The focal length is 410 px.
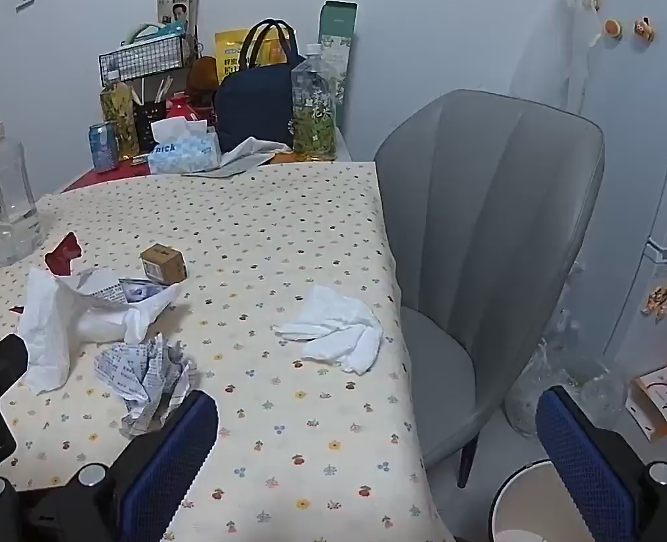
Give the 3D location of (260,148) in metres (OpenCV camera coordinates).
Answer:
(-0.156, -0.254, 0.808)

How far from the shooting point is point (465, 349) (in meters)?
0.738

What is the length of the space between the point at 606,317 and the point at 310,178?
941 mm

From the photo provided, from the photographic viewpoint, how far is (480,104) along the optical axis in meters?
0.697

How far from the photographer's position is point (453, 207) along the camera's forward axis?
734mm

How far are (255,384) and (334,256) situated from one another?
19.7cm

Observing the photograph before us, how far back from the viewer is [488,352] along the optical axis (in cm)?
63.9

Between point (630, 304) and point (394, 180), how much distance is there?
0.742 meters

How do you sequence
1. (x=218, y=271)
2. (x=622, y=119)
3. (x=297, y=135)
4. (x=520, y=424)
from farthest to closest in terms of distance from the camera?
1. (x=520, y=424)
2. (x=622, y=119)
3. (x=297, y=135)
4. (x=218, y=271)

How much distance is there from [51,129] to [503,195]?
4.478ft

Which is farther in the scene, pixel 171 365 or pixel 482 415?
pixel 482 415

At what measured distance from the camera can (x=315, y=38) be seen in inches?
39.56

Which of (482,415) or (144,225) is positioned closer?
(144,225)

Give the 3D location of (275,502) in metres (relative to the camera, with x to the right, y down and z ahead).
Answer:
(-0.038, 0.137, 0.211)

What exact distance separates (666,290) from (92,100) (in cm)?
178.1

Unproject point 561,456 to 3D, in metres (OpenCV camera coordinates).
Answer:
(0.058, 0.048, 0.084)

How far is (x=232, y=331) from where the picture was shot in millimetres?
349

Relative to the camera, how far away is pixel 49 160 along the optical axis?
111.1 centimetres

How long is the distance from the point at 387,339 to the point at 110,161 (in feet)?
2.645

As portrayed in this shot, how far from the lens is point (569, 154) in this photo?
0.506 m

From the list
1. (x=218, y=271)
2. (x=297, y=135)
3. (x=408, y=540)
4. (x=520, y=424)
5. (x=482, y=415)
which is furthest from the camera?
(x=520, y=424)

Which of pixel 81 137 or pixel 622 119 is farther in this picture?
pixel 81 137

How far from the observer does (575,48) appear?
3.023 ft
